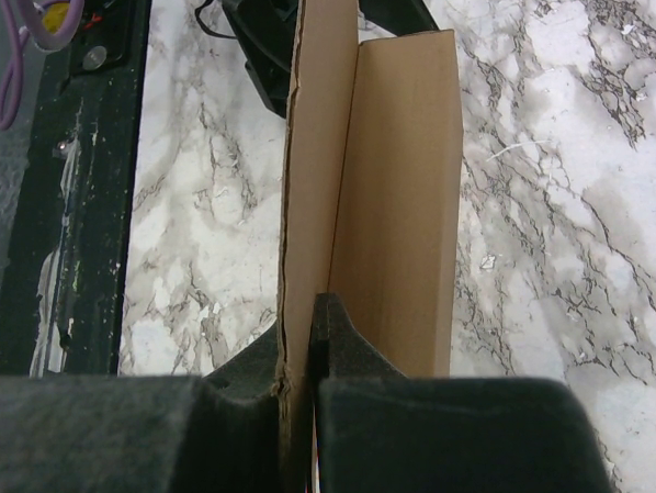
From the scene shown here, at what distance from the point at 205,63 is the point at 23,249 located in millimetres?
239

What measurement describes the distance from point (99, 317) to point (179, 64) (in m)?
0.245

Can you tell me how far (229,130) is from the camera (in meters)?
0.368

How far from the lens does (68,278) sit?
1.208 feet

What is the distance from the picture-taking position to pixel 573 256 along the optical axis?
0.255 m

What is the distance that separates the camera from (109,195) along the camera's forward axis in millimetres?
386

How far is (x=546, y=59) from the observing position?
0.301 metres

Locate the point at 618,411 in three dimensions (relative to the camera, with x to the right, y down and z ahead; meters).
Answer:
(0.154, 0.087, 0.224)

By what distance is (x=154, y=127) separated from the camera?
39.7 cm

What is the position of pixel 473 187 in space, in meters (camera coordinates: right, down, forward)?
(0.098, -0.040, 0.288)

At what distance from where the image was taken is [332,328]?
10.6cm

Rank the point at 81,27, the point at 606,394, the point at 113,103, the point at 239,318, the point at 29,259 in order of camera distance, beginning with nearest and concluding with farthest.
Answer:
the point at 606,394, the point at 239,318, the point at 29,259, the point at 113,103, the point at 81,27

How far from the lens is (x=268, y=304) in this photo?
1.002 ft

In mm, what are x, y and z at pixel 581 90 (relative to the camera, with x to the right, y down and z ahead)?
(172, -105, 286)

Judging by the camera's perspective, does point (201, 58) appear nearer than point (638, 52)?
No

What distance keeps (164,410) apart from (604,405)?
26.3 cm

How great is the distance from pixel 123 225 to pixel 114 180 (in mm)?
50

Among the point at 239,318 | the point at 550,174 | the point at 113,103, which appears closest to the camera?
the point at 550,174

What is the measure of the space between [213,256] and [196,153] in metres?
0.099

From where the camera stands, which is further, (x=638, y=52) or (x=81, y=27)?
(x=81, y=27)

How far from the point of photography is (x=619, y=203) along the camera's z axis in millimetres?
257

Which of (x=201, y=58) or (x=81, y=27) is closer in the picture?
(x=201, y=58)

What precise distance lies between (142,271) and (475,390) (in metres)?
0.354
